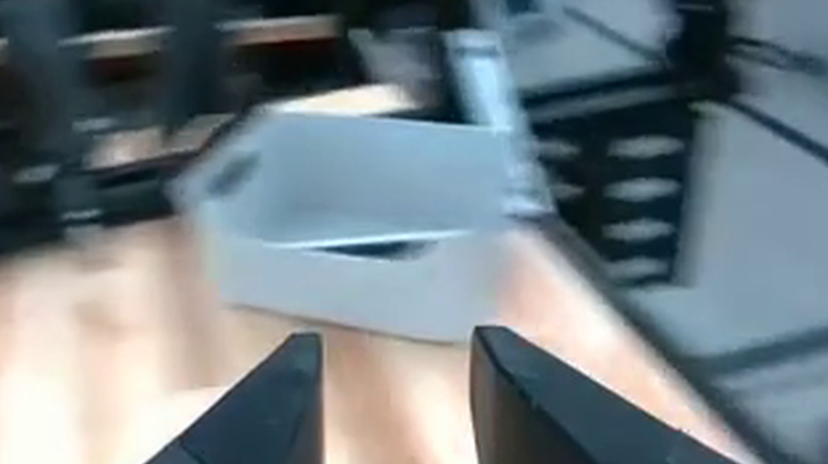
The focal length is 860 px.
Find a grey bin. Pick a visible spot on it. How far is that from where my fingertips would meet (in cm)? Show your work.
Where the fingertips would meet: pixel (393, 368), depth ≈ 11.0 cm
Grey bin: pixel (343, 208), depth ≈ 64.3 cm
Ahead = object depth - fingertip depth = 64.3 - 11.0 = 53.3 cm
Right of the fingertips ≈ 1.2 cm
Down from the fingertips ≈ -2.6 cm
Distance = √(ahead² + right² + down²) = √(53.3² + 1.2² + (-2.6)²) = 53.4 cm
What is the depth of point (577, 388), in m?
0.086
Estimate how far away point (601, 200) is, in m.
0.784
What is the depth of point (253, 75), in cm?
37.7
